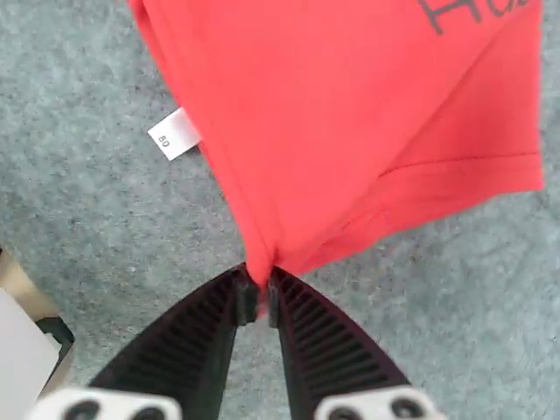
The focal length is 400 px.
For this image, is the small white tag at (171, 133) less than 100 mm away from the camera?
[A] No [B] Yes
A

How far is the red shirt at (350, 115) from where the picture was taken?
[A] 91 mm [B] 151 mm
B

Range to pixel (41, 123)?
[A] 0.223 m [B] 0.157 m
B

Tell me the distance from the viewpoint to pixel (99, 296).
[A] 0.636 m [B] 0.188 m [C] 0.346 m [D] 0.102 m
B

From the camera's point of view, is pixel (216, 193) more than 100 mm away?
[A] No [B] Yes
B

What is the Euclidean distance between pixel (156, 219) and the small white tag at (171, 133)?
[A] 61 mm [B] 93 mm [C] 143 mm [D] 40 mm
D

